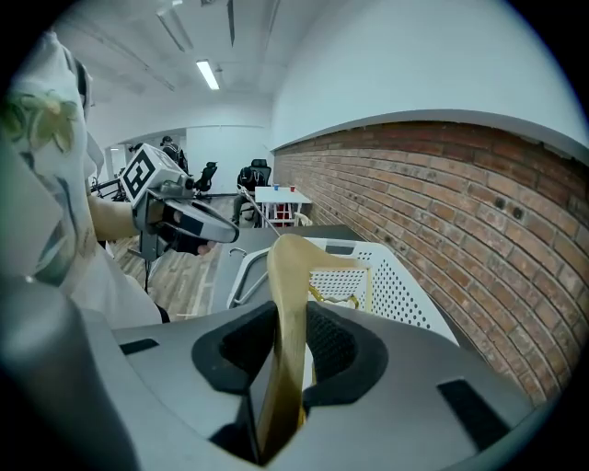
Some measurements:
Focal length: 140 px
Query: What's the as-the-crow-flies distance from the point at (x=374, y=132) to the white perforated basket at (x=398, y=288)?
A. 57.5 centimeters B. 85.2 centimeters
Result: B
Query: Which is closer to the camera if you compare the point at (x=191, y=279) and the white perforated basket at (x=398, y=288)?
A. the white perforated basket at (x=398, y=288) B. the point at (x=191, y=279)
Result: A
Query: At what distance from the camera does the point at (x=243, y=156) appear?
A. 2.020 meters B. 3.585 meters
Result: B
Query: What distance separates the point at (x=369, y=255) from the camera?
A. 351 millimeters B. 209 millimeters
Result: A
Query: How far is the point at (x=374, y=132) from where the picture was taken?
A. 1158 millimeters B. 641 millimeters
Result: B
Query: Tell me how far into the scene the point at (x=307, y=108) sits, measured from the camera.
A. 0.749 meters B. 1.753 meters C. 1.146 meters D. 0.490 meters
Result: C
